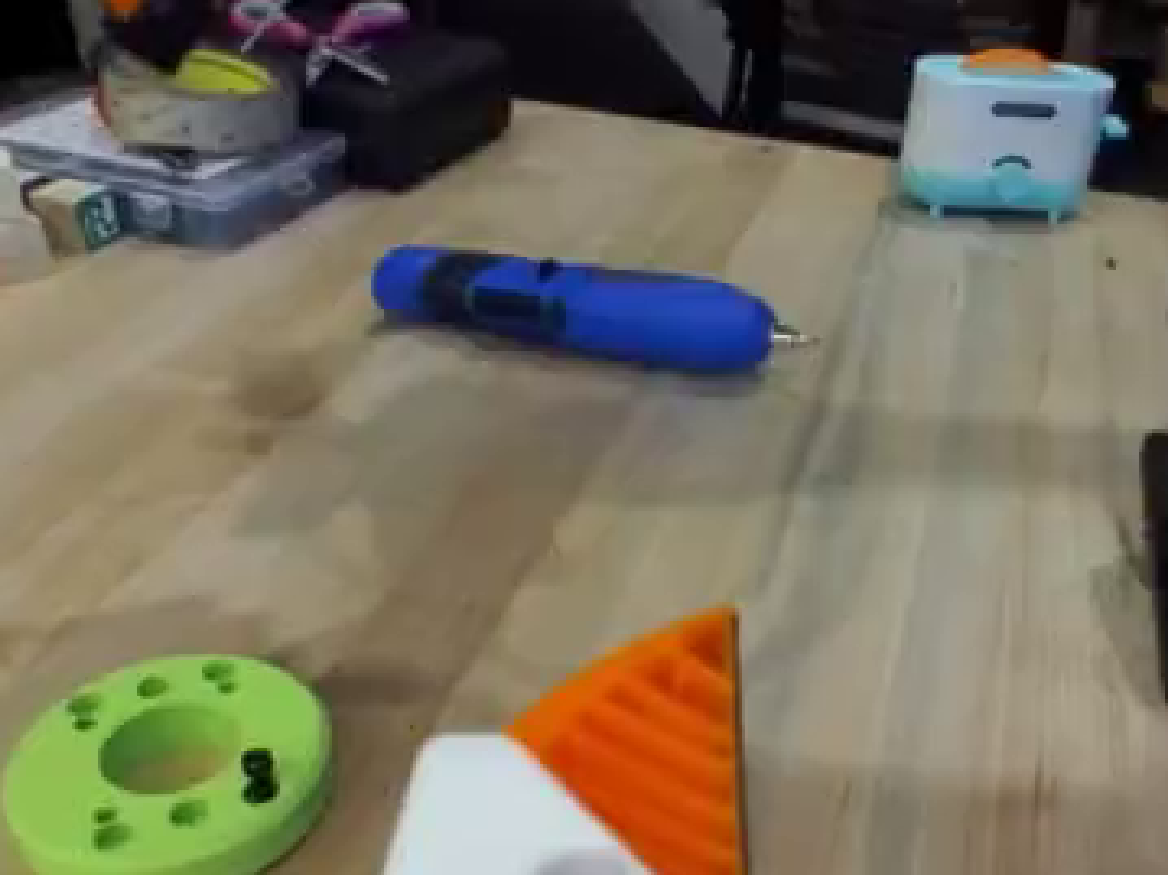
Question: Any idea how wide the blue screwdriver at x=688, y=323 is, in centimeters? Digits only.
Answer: 4.1

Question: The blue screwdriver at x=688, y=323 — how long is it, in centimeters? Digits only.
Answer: 22.6

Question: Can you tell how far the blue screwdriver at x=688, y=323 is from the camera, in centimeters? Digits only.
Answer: 57.6

